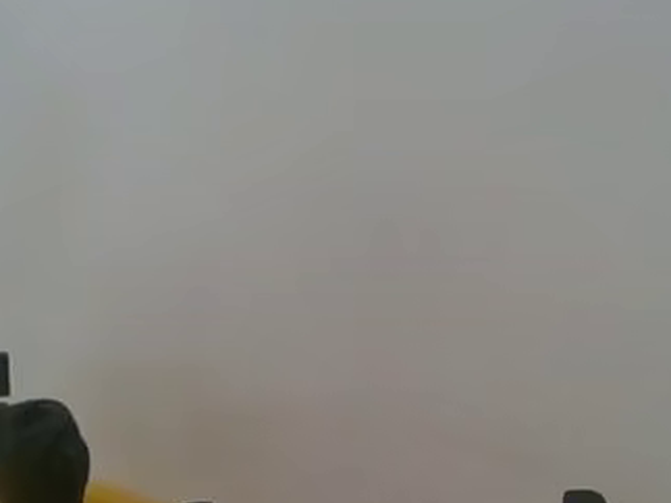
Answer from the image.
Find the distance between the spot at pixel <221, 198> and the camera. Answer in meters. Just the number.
0.475

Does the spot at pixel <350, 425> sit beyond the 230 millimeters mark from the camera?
Yes.

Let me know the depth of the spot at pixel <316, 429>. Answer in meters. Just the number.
0.454

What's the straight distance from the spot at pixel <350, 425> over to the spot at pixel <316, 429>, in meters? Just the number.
0.023

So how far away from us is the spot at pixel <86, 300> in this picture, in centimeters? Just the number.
55.0

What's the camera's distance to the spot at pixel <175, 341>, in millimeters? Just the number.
509

